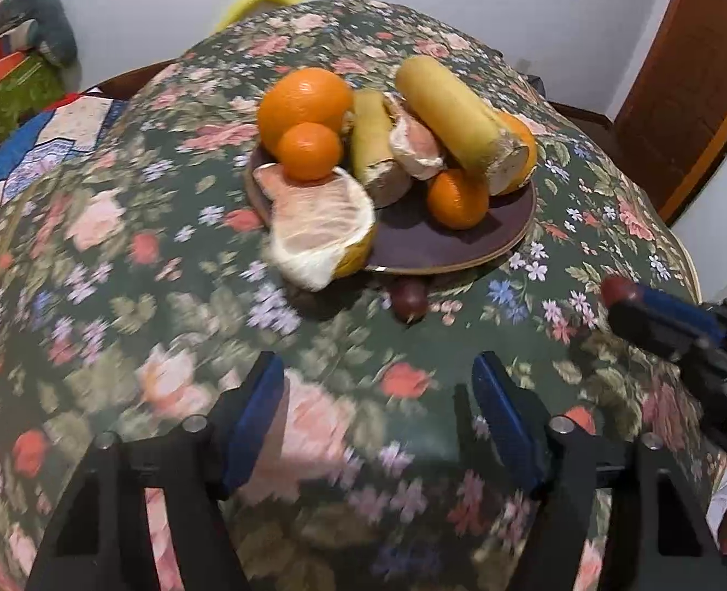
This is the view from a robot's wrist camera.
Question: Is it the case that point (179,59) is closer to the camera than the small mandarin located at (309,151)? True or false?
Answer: false

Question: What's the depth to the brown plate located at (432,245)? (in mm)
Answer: approximately 184 mm

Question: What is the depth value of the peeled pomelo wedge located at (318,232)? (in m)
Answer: approximately 0.143 m

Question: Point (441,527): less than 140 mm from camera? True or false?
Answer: true

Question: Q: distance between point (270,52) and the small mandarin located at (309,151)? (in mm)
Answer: approximately 362 mm

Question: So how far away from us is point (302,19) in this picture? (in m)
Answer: approximately 0.395 m

